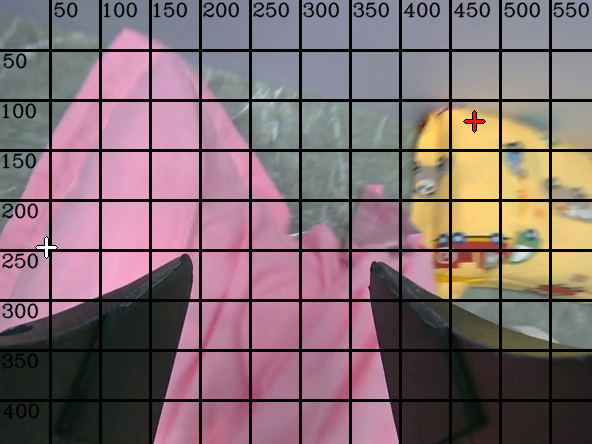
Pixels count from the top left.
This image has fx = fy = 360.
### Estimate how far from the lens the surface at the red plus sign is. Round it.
54 cm.

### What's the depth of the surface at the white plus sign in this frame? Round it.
24 cm.

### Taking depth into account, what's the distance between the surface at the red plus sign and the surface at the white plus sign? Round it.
56 cm.

